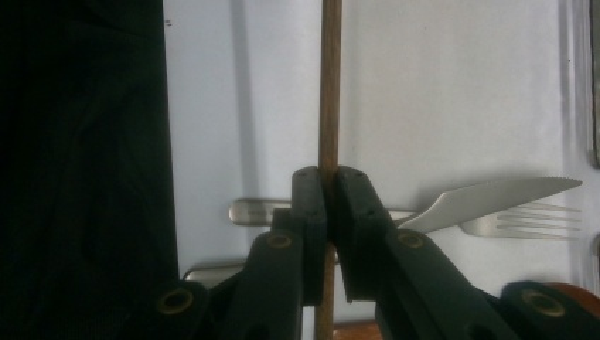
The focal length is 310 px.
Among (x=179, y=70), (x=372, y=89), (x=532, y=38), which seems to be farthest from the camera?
(x=532, y=38)

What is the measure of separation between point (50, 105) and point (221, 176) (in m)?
0.11

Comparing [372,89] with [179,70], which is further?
[372,89]

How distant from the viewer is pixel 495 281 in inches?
7.52

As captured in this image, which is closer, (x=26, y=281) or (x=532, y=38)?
(x=26, y=281)

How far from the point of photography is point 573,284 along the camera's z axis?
8.13 inches

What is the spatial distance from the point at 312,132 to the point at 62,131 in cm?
13.6

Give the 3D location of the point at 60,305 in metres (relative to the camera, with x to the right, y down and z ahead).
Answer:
(-0.139, 0.078, 0.177)

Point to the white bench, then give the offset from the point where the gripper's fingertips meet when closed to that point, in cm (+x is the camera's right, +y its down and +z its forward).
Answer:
(440, 92), offset (7.3, -5.4, 6.5)

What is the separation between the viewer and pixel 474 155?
18.5 centimetres

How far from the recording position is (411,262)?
0.06 meters

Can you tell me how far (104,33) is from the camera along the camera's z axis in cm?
17.5

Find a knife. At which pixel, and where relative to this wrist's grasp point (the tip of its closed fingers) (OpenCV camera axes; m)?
[497,193], offset (0.104, 0.004, 0.061)

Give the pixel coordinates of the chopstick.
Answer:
[329, 85]

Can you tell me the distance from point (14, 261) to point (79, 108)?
89 millimetres

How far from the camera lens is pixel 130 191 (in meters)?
0.18

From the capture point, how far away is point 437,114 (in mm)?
178

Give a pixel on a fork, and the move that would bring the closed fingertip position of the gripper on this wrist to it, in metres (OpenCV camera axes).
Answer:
(528, 218), offset (0.138, 0.022, 0.083)

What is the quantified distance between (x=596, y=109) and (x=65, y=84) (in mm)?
327

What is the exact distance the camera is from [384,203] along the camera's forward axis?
0.559 feet

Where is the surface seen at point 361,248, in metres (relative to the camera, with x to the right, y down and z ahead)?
(0.015, 0.019, 0.076)
